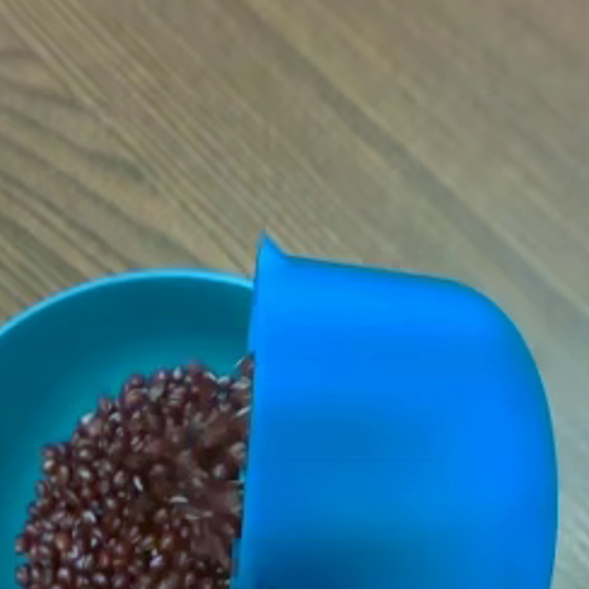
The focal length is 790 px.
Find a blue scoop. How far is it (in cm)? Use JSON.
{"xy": [401, 447], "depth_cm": 10.9}
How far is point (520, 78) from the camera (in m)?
0.346
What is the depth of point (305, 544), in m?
0.104
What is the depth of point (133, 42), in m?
0.367
